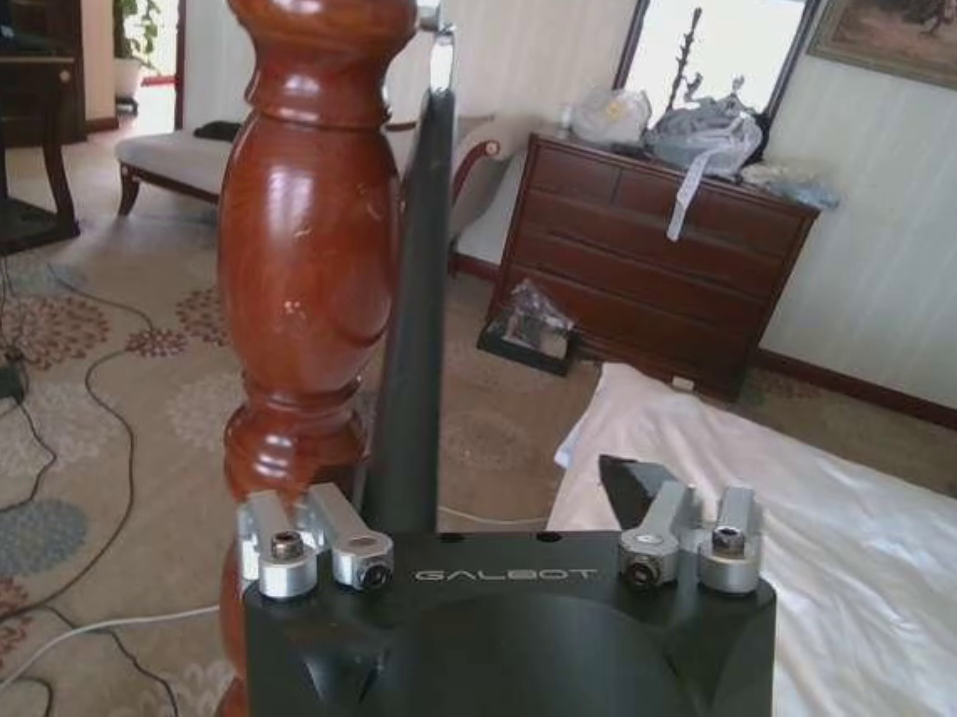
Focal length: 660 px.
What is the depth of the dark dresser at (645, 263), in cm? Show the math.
True span ≈ 114.7 cm
Opposite edges: (511, 220), (775, 305)
Span in the image = √((775 - 511)² + (305 - 220)²) = 277 px
Distance = focal length · true span / span in the image = 660 · 114.7 / 277 = 273.3 cm
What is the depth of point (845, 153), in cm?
284.3
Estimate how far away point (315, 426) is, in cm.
32.6
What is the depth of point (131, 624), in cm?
139.6
